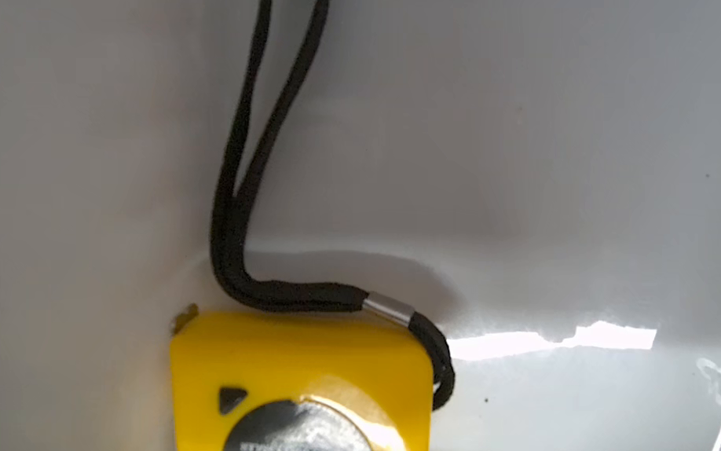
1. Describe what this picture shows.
A yellow device that looks like a tape measure, with a black wrist strap held by a silver metal clip, lies on a pale, shiny surface.
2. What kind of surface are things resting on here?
A smooth, shiny whitish-grey surface.
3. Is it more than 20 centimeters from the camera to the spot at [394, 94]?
no
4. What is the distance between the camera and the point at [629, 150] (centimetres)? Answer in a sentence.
The distance between the lens and the point at [629, 150] is 11.2 centimeters.
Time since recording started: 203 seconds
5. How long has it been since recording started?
It has been 203 seconds since recording started.
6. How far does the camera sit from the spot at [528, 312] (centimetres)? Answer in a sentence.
Relative to the camera, the spot at [528, 312] sits at a depth of 12.5 centimeters.
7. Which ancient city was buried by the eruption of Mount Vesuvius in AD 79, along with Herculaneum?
Pompeii
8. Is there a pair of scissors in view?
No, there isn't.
